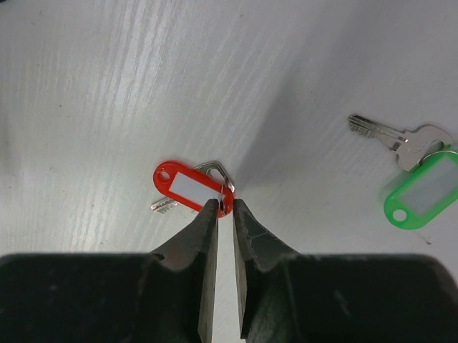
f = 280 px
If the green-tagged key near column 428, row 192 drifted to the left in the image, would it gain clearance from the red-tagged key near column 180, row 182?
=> no
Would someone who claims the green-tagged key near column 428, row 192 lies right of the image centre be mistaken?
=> no
